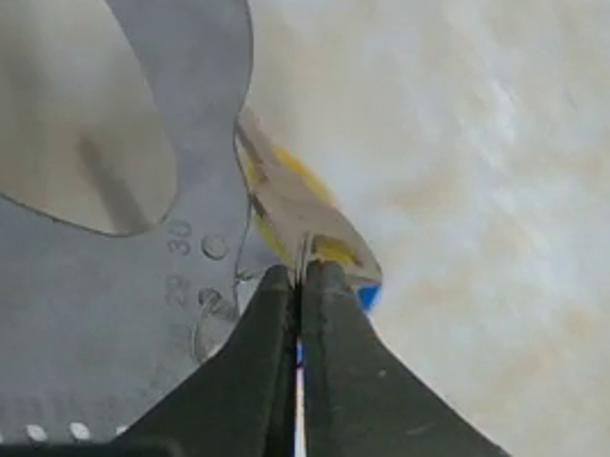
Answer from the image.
farther of the spot at (x=151, y=30) and the spot at (x=597, y=199): the spot at (x=597, y=199)
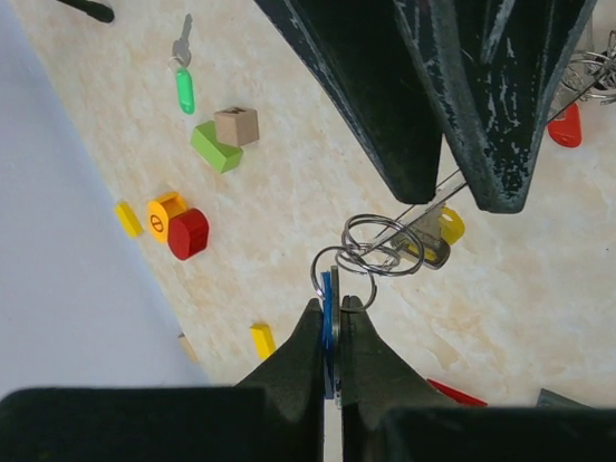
farther of the spot at (x=503, y=231) and the spot at (x=413, y=146): the spot at (x=503, y=231)
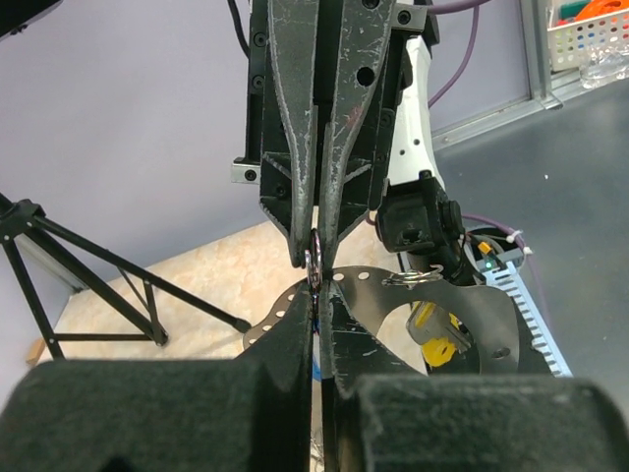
farther of the spot at (x=43, y=128) and the spot at (x=421, y=395): the spot at (x=43, y=128)
